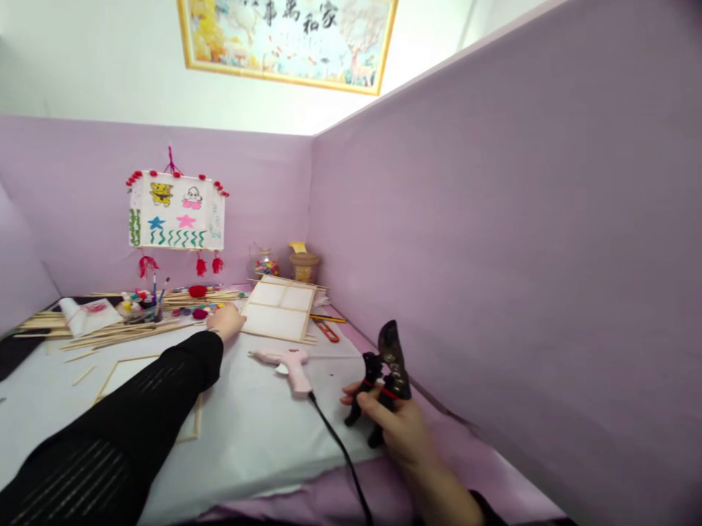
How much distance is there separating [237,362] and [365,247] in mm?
396

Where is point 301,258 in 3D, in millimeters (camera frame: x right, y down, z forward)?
(-137, -15, 641)

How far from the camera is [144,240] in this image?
0.35 m

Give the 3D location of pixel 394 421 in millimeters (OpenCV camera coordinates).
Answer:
(46, 244, 296)

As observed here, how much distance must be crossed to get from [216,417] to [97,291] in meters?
0.63

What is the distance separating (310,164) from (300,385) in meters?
0.72

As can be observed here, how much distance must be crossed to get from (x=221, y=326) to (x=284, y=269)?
393mm

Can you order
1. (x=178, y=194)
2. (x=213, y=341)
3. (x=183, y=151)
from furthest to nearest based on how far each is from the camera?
(x=183, y=151)
(x=178, y=194)
(x=213, y=341)

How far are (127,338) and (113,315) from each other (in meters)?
0.11

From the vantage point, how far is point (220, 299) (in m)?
0.60

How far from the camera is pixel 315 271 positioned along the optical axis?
2.306 feet

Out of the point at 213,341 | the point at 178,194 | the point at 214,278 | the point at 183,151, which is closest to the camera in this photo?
the point at 213,341

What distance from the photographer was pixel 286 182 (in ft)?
2.17

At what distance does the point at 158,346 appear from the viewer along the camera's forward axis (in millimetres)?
396

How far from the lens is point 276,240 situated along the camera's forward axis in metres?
0.71

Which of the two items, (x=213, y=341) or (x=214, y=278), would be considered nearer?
(x=213, y=341)

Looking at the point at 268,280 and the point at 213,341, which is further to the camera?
the point at 268,280

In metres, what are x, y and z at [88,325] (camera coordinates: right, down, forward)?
(-0.590, 0.197, 0.374)

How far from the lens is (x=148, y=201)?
0.35 meters

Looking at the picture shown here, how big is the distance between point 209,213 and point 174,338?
1.280 ft

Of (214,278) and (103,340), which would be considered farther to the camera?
(214,278)

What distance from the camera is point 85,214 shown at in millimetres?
445

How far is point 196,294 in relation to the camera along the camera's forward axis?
1.925 ft
